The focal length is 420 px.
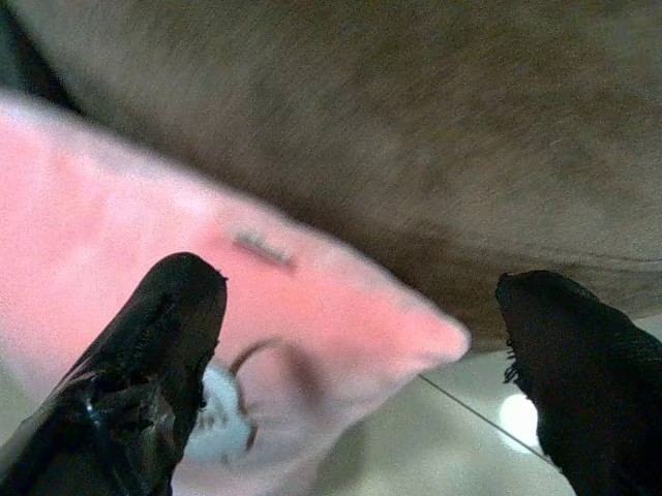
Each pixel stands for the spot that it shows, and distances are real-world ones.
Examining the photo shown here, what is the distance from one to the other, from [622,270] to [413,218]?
0.084 m

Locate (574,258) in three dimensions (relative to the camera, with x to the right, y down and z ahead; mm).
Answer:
(93, 5, 160)

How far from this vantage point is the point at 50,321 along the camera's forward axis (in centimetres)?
17.6

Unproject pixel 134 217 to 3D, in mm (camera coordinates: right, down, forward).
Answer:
(-80, -12, 172)

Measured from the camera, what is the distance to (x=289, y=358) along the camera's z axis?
16.4 centimetres

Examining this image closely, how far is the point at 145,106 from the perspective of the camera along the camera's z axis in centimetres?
17.5

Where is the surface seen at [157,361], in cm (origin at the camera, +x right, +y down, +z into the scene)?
(-2.7, 1.8, 6.5)

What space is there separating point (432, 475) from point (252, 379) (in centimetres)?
36.3

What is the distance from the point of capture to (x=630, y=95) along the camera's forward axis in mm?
156

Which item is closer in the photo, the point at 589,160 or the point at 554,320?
the point at 554,320

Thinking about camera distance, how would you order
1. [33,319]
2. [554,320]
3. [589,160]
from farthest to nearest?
[33,319] > [589,160] > [554,320]

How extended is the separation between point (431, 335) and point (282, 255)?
66 millimetres

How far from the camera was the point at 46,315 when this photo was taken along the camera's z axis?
6.91 inches

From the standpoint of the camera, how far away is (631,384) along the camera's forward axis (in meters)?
0.063

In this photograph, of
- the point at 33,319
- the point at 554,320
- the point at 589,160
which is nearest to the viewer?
the point at 554,320

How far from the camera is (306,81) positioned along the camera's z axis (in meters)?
0.156

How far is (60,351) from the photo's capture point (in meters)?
0.177

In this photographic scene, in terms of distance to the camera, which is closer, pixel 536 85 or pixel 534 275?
pixel 534 275

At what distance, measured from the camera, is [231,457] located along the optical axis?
186 mm

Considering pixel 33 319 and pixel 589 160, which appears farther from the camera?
pixel 33 319

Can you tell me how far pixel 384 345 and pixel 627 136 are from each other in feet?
0.387

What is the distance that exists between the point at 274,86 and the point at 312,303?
8.4cm

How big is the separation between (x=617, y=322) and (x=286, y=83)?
131 mm
